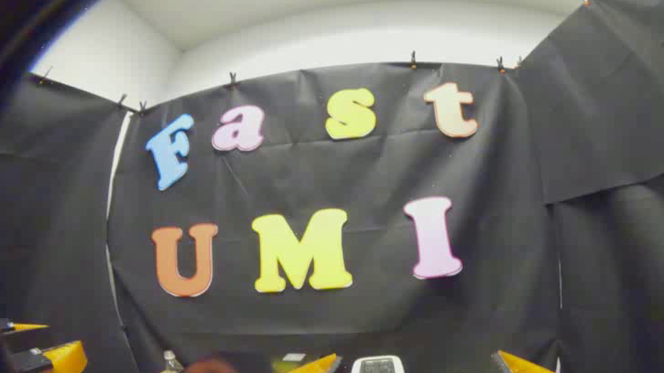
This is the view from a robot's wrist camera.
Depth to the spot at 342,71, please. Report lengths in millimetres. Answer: 1213mm
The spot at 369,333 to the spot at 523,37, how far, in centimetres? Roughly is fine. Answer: 211cm
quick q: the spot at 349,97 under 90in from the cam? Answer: yes
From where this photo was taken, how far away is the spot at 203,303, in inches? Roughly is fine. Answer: 38in
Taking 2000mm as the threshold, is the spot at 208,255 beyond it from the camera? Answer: no
